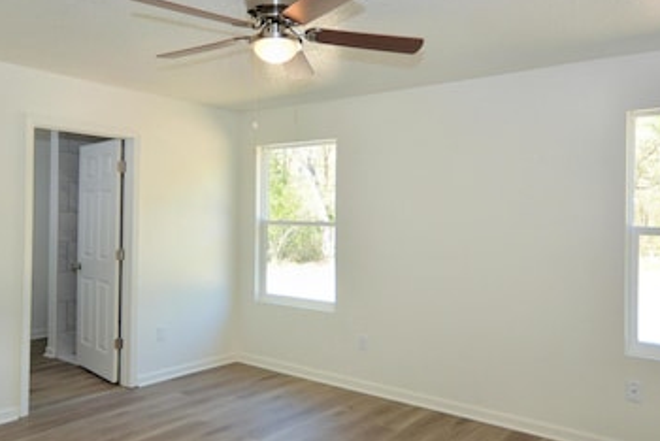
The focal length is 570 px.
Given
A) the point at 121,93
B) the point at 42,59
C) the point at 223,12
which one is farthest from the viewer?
the point at 121,93

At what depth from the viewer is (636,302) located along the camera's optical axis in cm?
373

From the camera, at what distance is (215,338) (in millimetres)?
5353

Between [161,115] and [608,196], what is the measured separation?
3.39m

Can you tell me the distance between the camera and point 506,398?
409 cm

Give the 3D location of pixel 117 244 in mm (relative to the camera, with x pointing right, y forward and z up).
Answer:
(-1797, 4673, -201)

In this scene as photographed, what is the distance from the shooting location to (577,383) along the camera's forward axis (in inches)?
150

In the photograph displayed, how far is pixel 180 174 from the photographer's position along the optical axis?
16.5 ft

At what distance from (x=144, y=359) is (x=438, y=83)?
3.20 metres

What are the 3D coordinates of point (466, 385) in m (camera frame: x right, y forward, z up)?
(0.99, 4.26, -1.23)

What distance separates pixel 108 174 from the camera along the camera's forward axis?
4800 millimetres

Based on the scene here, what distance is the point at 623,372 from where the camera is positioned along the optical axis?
3684 millimetres

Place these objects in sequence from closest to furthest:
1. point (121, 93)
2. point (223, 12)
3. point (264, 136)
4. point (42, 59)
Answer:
point (223, 12)
point (42, 59)
point (121, 93)
point (264, 136)

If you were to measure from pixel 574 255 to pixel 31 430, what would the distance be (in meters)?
3.75

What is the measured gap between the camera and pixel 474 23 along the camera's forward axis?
3.16 m

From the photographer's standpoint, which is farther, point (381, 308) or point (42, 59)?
point (381, 308)

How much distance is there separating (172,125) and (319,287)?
192 centimetres

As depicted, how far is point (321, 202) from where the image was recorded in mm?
5183

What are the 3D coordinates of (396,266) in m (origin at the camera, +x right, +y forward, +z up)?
(0.51, 4.65, -0.38)

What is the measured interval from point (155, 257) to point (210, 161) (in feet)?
3.54

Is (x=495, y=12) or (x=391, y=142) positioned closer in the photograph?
(x=495, y=12)

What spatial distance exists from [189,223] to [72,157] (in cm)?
201

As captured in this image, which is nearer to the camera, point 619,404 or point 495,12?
point 495,12
